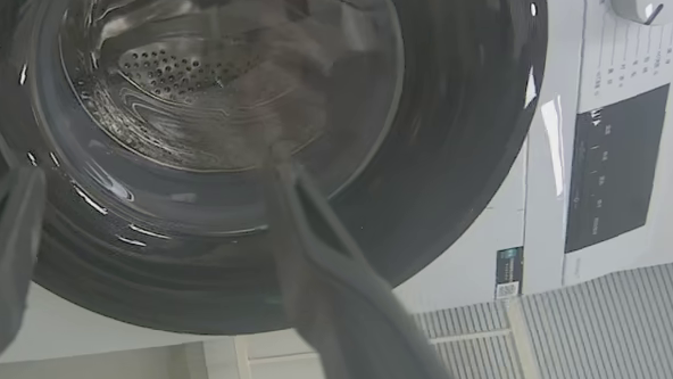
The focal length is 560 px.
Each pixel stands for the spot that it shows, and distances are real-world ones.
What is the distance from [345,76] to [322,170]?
0.09 meters

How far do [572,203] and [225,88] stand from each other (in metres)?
0.34

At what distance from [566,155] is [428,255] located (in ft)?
0.50

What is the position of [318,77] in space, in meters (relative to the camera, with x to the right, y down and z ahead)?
(-0.015, -0.094, 0.482)

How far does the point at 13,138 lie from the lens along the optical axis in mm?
414

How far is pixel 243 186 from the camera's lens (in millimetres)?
546

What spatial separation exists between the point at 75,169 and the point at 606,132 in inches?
18.53

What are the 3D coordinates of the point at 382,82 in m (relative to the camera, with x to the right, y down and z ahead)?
(0.035, -0.086, 0.470)

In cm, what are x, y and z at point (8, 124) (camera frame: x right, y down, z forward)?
(-26.5, -5.1, 40.7)

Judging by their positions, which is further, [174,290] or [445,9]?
[174,290]

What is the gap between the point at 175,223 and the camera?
0.53 m

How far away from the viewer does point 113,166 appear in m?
0.51

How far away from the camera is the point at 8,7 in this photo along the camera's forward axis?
0.36 meters

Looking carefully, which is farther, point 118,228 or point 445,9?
point 118,228

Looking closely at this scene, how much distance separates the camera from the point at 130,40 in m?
0.45

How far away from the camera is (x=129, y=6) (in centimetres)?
43.7

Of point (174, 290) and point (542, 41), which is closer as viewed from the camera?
point (542, 41)

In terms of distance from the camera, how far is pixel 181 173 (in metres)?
0.55

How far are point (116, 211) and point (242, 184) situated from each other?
0.412 feet

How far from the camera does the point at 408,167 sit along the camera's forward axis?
1.623 feet

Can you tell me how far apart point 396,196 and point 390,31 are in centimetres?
14.1
